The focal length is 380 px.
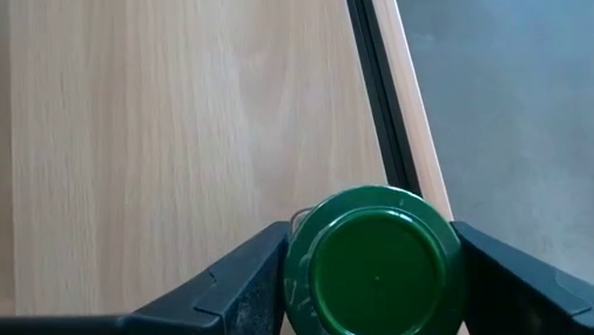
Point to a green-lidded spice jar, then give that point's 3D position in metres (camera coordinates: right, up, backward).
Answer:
(376,275), at (0.019, -0.025, -0.088)

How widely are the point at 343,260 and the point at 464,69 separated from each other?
1203 millimetres

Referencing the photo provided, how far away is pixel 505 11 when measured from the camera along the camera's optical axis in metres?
1.178

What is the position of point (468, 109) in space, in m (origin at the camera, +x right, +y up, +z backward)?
(0.518, 0.173, -1.097)

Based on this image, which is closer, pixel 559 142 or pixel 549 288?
pixel 549 288

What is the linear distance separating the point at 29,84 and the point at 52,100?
0.055ft

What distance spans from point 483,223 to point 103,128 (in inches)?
40.42

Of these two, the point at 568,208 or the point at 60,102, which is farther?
the point at 568,208

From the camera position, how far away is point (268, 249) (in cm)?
8.5

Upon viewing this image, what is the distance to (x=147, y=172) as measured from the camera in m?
0.214

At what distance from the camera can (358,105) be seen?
0.219 m

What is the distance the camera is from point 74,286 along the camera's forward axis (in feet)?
0.658

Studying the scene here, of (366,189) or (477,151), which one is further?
(477,151)

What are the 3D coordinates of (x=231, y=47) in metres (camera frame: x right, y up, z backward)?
(-0.038, 0.071, -0.230)

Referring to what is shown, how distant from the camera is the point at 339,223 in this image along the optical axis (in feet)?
0.293

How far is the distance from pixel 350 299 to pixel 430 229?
25mm

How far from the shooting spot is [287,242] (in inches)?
3.73

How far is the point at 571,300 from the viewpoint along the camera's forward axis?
2.27 inches
